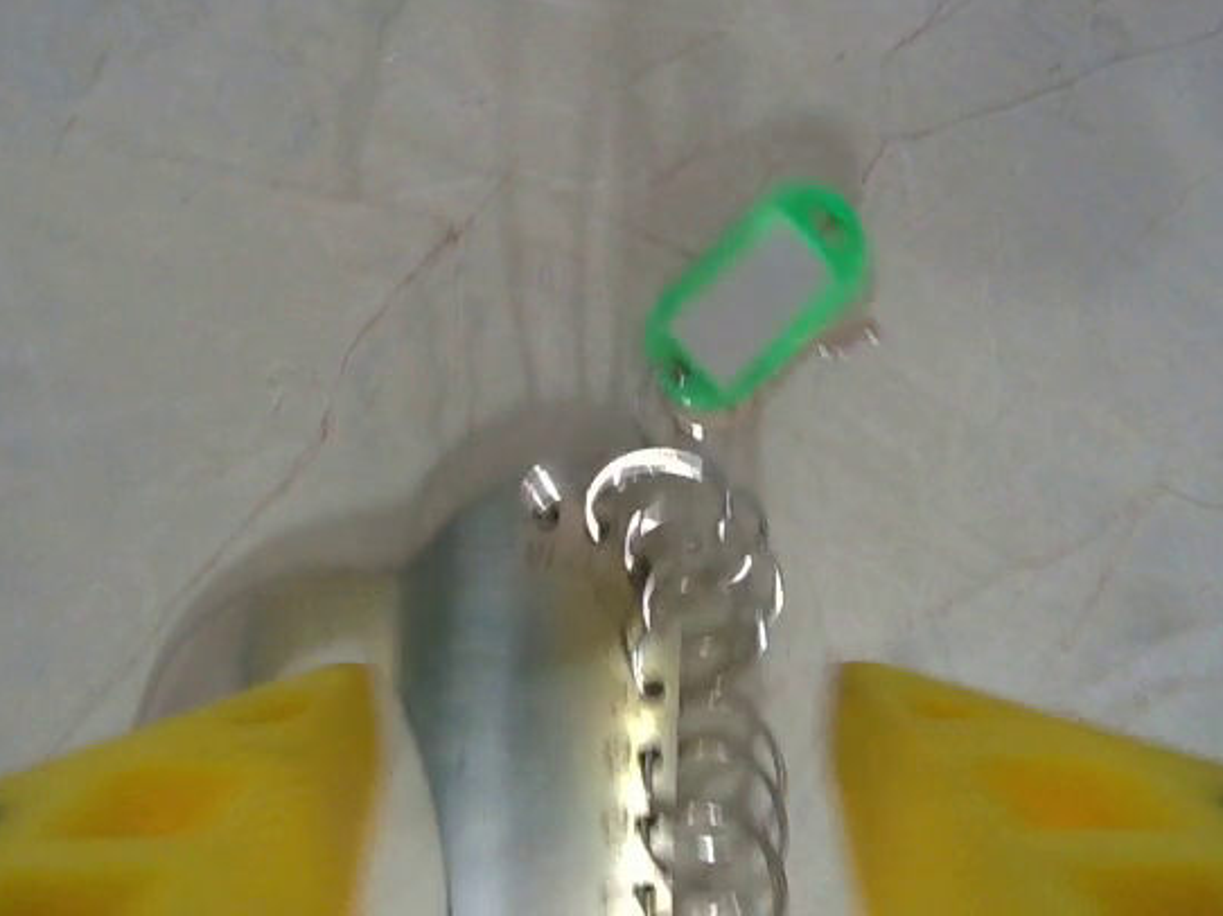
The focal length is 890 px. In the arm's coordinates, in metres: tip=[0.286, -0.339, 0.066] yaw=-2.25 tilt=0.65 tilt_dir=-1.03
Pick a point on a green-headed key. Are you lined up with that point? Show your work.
Green-headed key: at (757, 303)
Going straight down, the gripper lands at: (525, 649)
Error right in the picture ≈ 0.039 m
Error up in the picture ≈ 0.056 m
Picture right, in the arm's axes = (cos(yaw), sin(yaw)) = (cos(-2.25), sin(-2.25)) = (-0.628, -0.778)
Picture up, in the arm's axes = (-sin(yaw), cos(yaw)) = (0.778, -0.628)
Move = error right × picture right + error up × picture up = 0.039 × (-0.628, -0.778) + 0.056 × (0.778, -0.628) = (0.019, -0.066) m
Target = tip + move = (0.286, -0.339) + (0.019, -0.066) = (0.305, -0.405) m
Length of the move = √(0.019² + (-0.066)²) = 0.069 m
Lined up (within 0.02 m)? 0.069 ≥ 0.02, so no
